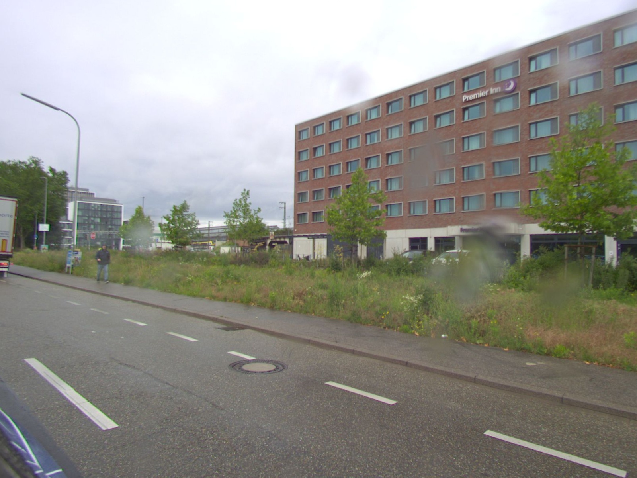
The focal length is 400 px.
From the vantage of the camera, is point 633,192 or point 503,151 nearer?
point 633,192

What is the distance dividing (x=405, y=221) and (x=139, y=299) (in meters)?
35.9

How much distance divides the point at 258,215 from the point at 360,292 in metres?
18.9

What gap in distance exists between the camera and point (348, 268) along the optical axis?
59.1 feet

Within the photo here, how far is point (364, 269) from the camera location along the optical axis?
20.3 metres

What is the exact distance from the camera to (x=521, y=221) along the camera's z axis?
35464 millimetres

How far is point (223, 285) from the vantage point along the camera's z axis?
46.3 ft

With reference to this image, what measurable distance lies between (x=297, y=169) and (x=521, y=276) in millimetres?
47994

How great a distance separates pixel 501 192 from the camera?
3737 cm

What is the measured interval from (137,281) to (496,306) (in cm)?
1406

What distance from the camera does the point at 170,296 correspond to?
1283cm

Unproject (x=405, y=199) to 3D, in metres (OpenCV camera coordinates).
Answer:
(9.95, -4.39, 44.66)

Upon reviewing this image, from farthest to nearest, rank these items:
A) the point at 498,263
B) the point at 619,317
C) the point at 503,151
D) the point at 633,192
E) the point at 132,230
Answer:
1. the point at 132,230
2. the point at 503,151
3. the point at 498,263
4. the point at 633,192
5. the point at 619,317

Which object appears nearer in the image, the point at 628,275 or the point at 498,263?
the point at 628,275

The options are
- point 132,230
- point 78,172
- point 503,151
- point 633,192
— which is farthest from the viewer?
point 132,230

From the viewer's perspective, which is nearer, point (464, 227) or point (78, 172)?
point (78, 172)

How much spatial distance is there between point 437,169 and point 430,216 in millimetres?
4947

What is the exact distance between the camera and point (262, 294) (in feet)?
37.1

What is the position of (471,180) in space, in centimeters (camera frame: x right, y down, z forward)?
(1535, -572, 3914)

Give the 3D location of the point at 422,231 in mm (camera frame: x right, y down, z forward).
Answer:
(11454, -810, 43065)

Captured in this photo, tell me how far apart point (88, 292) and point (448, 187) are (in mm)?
35011

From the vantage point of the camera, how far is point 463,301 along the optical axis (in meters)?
8.97

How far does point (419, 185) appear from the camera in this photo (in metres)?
43.3
